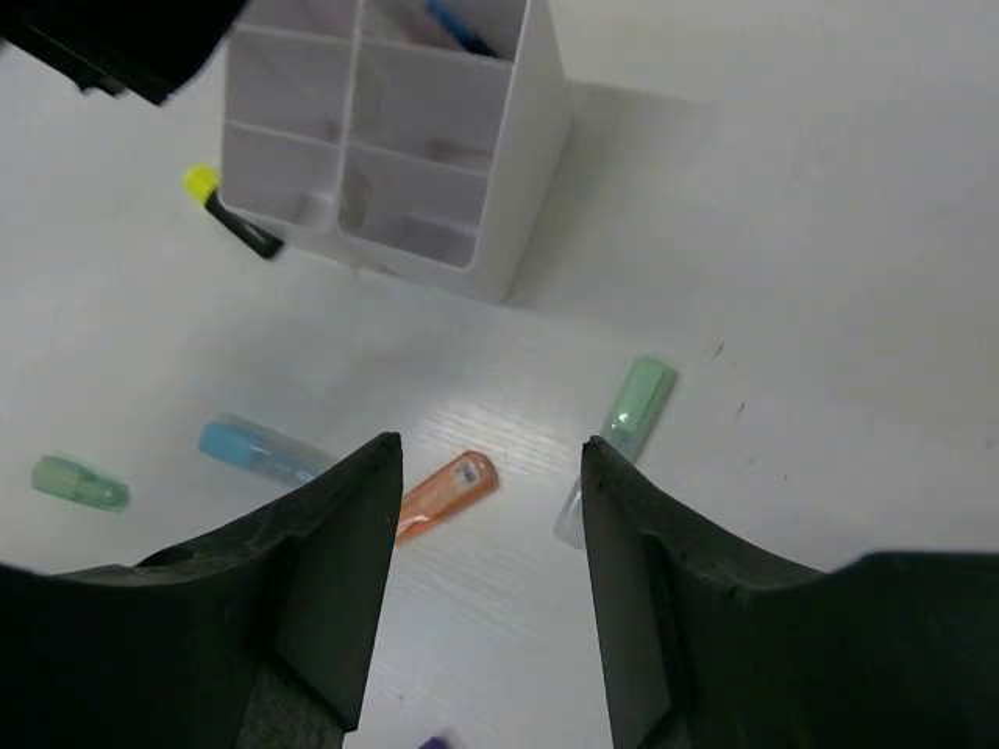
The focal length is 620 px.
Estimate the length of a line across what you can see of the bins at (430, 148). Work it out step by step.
Actual span ≈ 21.5 cm
Edges: (222, 141), (561, 153)
Span in pixels = √((561 - 222)² + (153 - 141)²) = 339 px
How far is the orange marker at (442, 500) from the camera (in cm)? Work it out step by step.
Actual span ≈ 2.7 cm
Edges: (429, 477), (451, 515)
Span in pixels = √((451 - 429)² + (515 - 477)²) = 44 px
Distance = focal length · actual span / span in pixels = 620 · 2.7 / 44 = 38.0 cm
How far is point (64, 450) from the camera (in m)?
0.482
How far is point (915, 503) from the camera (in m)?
0.316
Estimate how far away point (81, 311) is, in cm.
50.5
